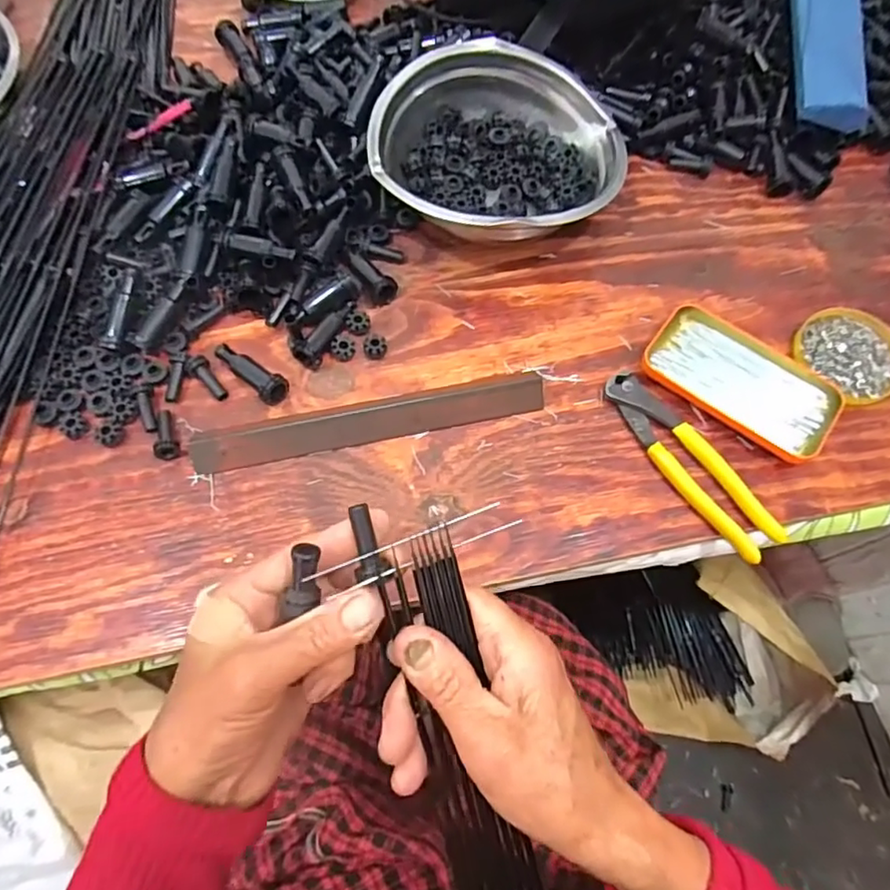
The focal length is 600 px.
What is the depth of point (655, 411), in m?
0.430
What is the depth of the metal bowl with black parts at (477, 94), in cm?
51.2
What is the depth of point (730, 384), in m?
0.453
